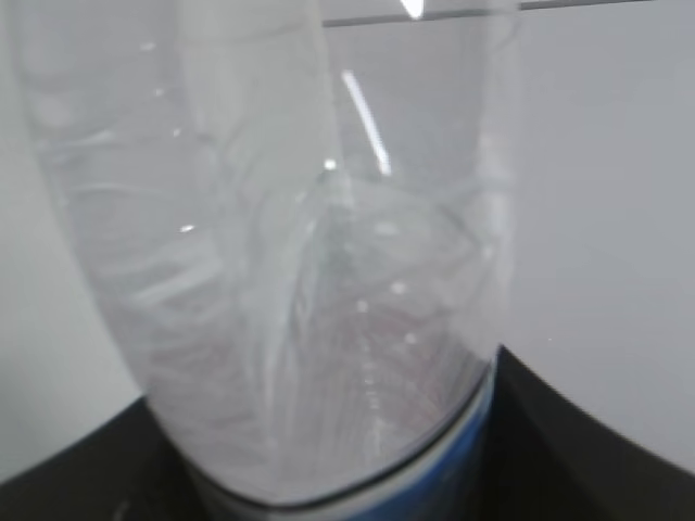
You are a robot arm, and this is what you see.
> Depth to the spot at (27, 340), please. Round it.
About 0.23 meters from the camera.
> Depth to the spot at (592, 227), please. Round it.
About 0.27 meters from the camera.
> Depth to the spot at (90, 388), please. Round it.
About 0.27 meters from the camera.
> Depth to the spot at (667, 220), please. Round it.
About 0.26 meters from the camera.
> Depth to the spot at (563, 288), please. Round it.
About 0.26 meters from the camera.
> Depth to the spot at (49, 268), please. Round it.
About 0.25 meters from the camera.
